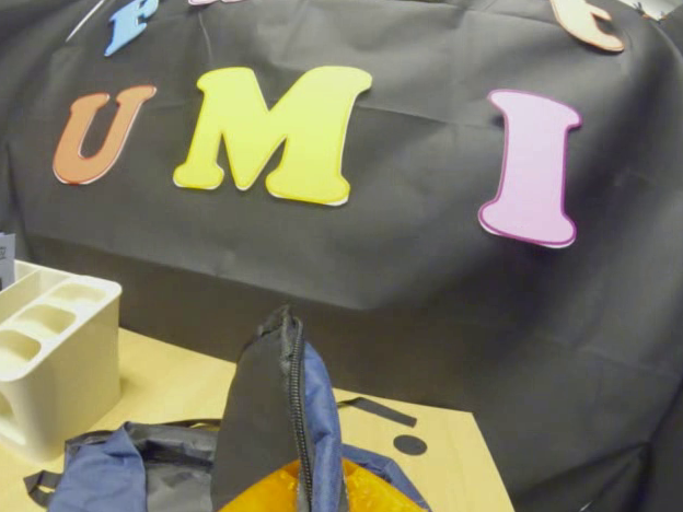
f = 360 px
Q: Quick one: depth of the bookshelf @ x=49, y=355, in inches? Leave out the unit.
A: 10.3
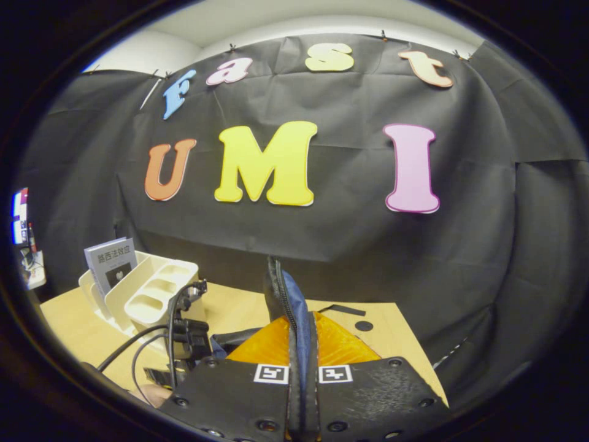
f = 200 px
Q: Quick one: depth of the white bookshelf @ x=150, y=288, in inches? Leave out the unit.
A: 13.6
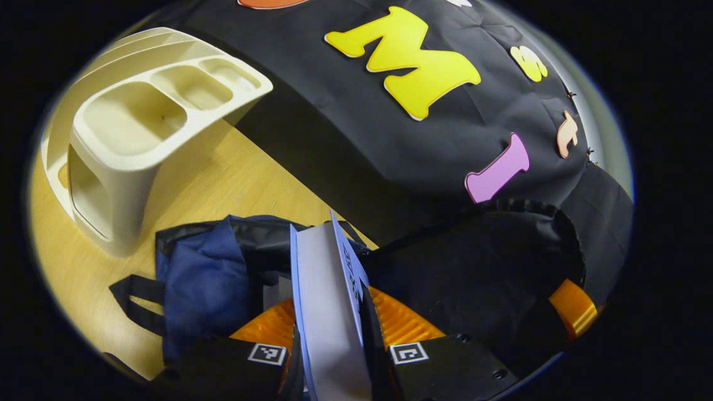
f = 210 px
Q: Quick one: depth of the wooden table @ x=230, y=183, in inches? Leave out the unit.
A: 11.7
